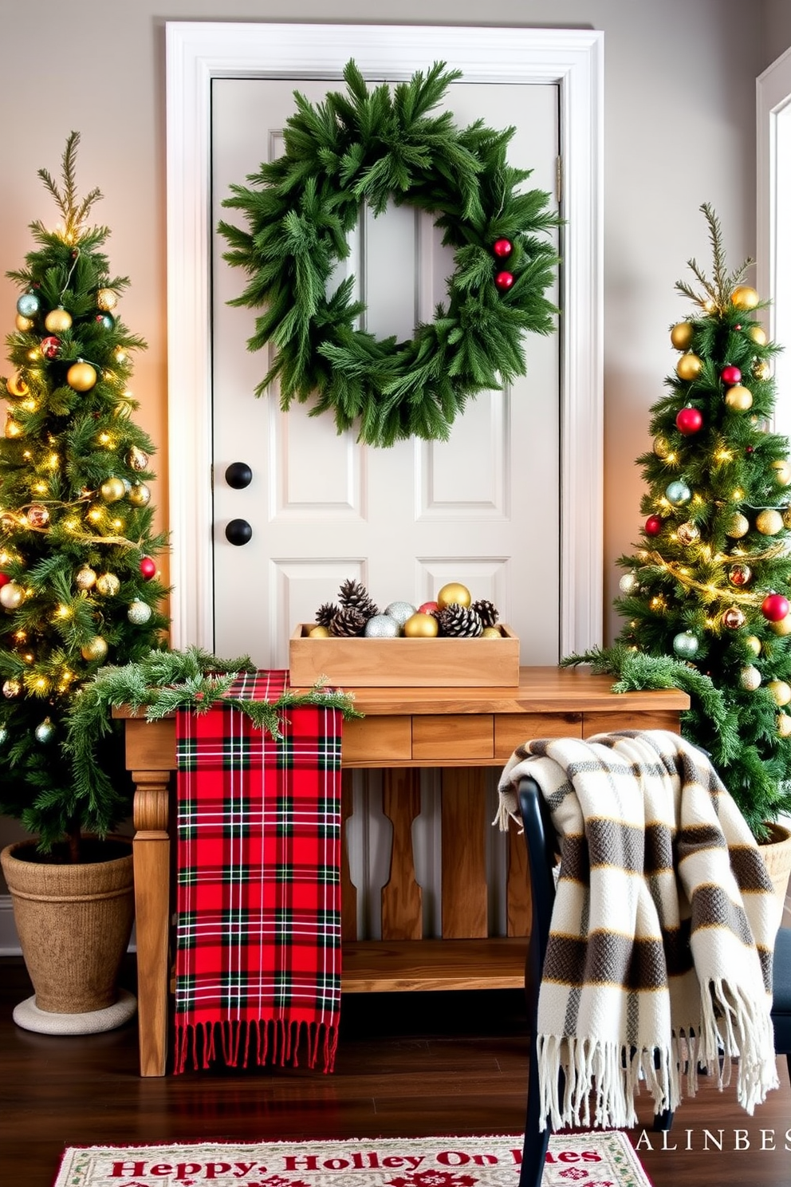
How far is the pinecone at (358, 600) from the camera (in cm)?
253.1
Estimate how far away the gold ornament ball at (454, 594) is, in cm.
256.1
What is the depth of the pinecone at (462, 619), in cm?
245.3
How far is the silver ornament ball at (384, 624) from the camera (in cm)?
244.5
